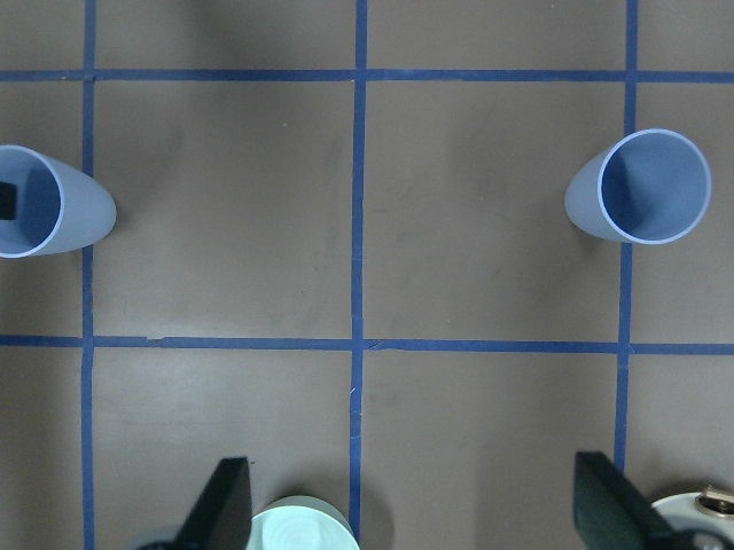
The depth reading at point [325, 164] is 47.4 cm.
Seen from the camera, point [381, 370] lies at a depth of 48.1 cm.
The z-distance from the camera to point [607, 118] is 46.7 cm.
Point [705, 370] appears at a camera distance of 47.5 cm.
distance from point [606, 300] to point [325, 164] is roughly 27.7 cm
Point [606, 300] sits 47.4 cm from the camera.
